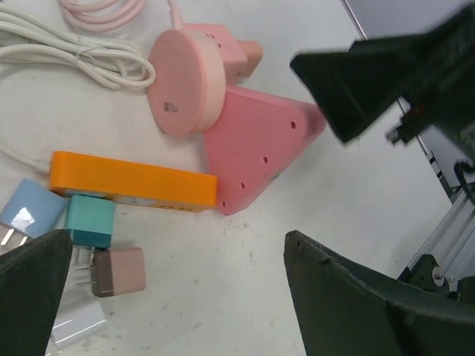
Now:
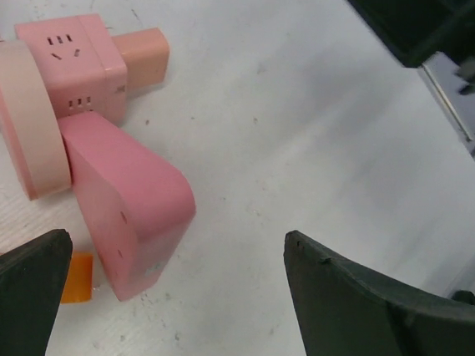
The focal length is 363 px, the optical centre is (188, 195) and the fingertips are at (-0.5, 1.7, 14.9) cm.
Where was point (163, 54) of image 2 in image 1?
[260, 57]
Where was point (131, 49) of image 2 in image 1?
[247, 50]
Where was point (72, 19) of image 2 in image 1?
[213, 26]
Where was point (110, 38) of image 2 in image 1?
[235, 41]
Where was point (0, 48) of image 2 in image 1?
[189, 32]
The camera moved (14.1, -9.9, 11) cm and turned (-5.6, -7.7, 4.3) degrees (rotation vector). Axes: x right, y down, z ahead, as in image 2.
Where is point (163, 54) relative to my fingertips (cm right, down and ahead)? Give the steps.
Match in image 1: (260, 57)
Lens distortion: small
With the camera's turn undone = (260, 57) rotated by (5.6, 7.7, -4.3) degrees = (304, 1)
Disparity in x = 304 - 163 = 141 px
Pixels from centre = 304 - 188 = 116 px
Depth = (focal length · move right - pixels from centre · move ahead) / disparity = (363 · 14.1 - 116 · 11) / 141 = (5118.3 - 1276) / 141 = 3842.3 / 141 = 27.3 cm
Right of the camera = (x - centre x) · depth / focal length = (163 - 188) · 27.3 / 363 = -1.9 cm
Down from the camera = (y - centre y) · depth / focal length = (54 - 195) · 27.3 / 363 = -10.6 cm
Offset = (right, down, depth) - fingertips = (-1.9, -10.6, 27.3) - (-0.5, 1.7, 14.9) = (-1.4, -12.3, 12.4) cm
Between the fingers? no
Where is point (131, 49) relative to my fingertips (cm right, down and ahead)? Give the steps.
Match in image 1: (247, 50)
Lens distortion: small
With the camera's turn undone = (247, 50) rotated by (5.6, 7.7, -4.3) degrees = (289, -5)
Disparity in x = 289 - 131 = 158 px
Pixels from centre = 289 - 188 = 101 px
Depth = (focal length · move right - pixels from centre · move ahead) / disparity = (363 · 14.1 - 101 · 11) / 158 = (5118.3 - 1111) / 158 = 4007.3 / 158 = 25.4 cm
Right of the camera = (x - centre x) · depth / focal length = (131 - 188) · 25.4 / 363 = -4.0 cm
Down from the camera = (y - centre y) · depth / focal length = (49 - 195) · 25.4 / 363 = -10.2 cm
Offset = (right, down, depth) - fingertips = (-4.0, -10.2, 25.4) - (-0.5, 1.7, 14.9) = (-3.5, -11.9, 10.5) cm
Between the fingers? no
